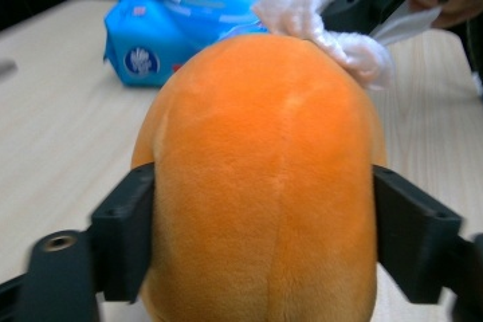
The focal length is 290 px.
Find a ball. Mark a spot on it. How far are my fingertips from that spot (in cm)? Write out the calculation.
Where the fingertips would meet: at (258, 180), depth: about 11.4 cm
Ball: at (264, 167), depth: about 7.0 cm
Forward = object depth - fingertip depth = 7.0 - 11.4 = -4.4 cm
Right of the fingertips: about -0.2 cm
Down from the fingertips: about -0.6 cm
Distance = sqrt(forward^2 + right^2 + down^2) = sqrt((-4.4)^2 + (-0.2)^2 + (-0.6)^2) = 4.4 cm
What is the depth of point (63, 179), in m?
0.223
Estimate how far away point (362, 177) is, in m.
0.080
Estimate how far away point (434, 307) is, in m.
0.146
